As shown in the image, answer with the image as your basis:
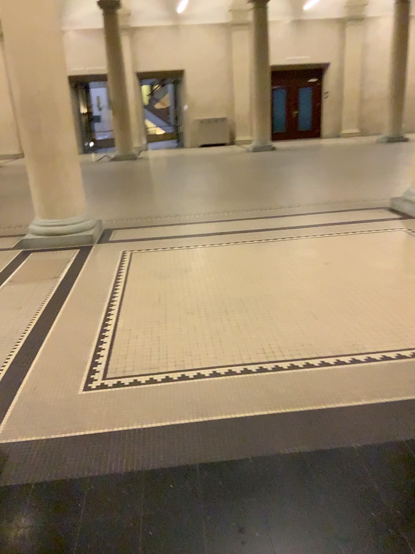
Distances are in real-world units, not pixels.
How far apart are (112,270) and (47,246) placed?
3.80 ft

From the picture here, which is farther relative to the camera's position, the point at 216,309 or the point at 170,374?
the point at 216,309

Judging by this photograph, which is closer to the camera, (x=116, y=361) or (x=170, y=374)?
(x=170, y=374)

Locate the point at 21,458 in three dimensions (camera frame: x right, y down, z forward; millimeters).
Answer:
(-725, 736, 1803)

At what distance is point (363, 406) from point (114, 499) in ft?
3.57

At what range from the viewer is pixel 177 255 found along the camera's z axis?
4.29 meters

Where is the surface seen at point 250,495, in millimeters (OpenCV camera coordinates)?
(151, 765, 1567)

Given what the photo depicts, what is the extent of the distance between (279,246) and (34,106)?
273 cm

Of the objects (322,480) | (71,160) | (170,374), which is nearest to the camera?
(322,480)

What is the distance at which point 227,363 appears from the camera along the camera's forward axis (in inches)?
94.6

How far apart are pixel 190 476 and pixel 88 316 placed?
1.64 meters

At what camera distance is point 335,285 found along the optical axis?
3.37 meters

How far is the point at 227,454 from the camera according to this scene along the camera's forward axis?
1771mm

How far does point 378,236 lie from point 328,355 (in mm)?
2491

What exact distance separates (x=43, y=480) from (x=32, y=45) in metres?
3.99

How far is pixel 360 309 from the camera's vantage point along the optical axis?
2.97 m

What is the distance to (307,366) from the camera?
2.34 m

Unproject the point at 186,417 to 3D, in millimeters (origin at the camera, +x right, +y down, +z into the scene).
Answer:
(-91, 642, 2014)

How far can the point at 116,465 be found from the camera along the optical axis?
1758 mm

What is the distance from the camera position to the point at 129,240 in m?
4.86

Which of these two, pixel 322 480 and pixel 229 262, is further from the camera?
pixel 229 262

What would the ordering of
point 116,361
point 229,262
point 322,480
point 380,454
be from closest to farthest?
1. point 322,480
2. point 380,454
3. point 116,361
4. point 229,262

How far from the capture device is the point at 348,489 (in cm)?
157
